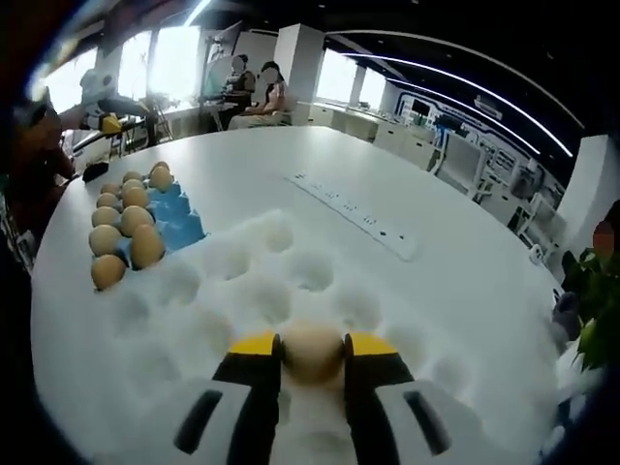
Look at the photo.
Prompt: Which object lies further away from the lens, the white power strip at pixel (354, 214) or the white egg tray at pixel (243, 291)?
Response: the white power strip

Prompt: What is the depth value of the spot at (215, 231), in millimeters?
Response: approximately 235 mm

Prompt: Estimate the extra distance from the camera to the spot at (343, 84) compared with the white table at pixel (465, 291). Give it in millimeters.
Response: approximately 4546 mm

Prompt: Depth of the blue tray at pixel (179, 224) from the viewer, in millimeters?
Response: approximately 199 mm

